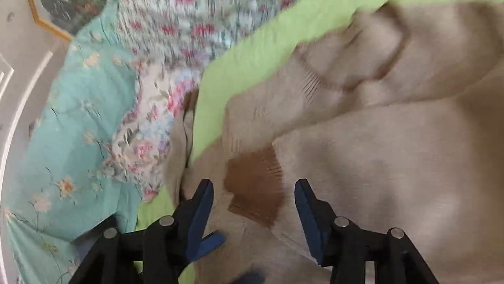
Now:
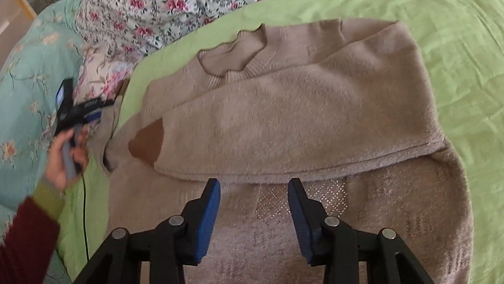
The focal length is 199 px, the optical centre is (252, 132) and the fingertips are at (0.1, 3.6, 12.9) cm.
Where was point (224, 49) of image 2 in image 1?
[338, 42]
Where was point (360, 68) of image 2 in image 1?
out of view
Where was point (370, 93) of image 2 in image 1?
out of view
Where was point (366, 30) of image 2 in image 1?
out of view
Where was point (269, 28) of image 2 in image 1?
[403, 4]
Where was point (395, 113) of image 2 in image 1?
out of view
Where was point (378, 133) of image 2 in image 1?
out of view
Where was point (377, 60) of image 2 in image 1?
out of view
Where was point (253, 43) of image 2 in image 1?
[386, 31]
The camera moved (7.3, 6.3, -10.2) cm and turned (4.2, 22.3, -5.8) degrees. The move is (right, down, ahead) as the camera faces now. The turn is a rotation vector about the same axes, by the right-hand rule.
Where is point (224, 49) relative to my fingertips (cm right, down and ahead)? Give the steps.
In image 1: (338, 42)
Lens distortion: too large to triangulate
Depth ≈ 31.6 cm
Right of the camera ≈ -4.7 cm
Down from the camera ≈ -14.1 cm
Offset = (right, down, depth) - fingertips = (-4.7, -14.1, 31.6) - (0.1, 3.6, 12.9) = (-4.8, -17.7, 18.7) cm
Would closing now pinch that exact spot? no
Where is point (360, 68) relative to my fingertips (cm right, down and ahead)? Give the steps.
In image 1: out of view, so can't triangulate
Depth ≈ 18.4 cm
Right of the camera ≈ 11.8 cm
Down from the camera ≈ -6.9 cm
Offset = (right, down, depth) - fingertips = (11.8, -6.9, 18.4) - (0.1, 3.6, 12.9) = (11.7, -10.5, 5.5) cm
Would closing now pinch that exact spot? no
